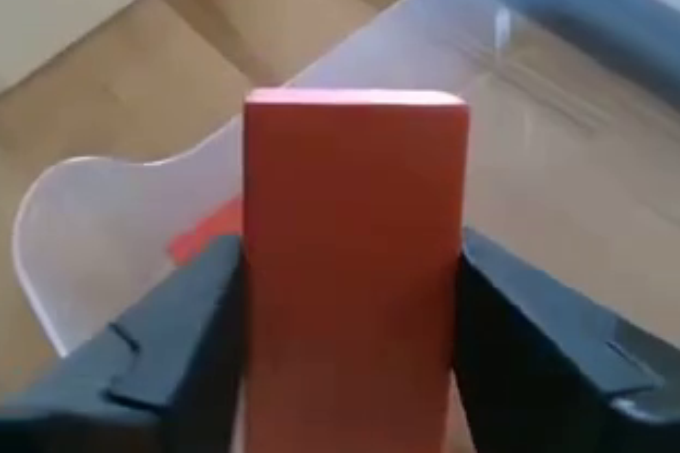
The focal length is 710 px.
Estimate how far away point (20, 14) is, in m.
0.297
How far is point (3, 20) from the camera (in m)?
0.293
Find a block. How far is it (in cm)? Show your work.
Pixel: (349, 151)
Edges: (249, 294), (452, 299)
Span in pixels = √((452 − 249)² + (299 − 294)²) = 203 px
Real span ≈ 2.7 cm
Distance from the camera = focal length × real span / span in pixels = 710 × 2.7 / 203 = 9.4 cm
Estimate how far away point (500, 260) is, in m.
0.094
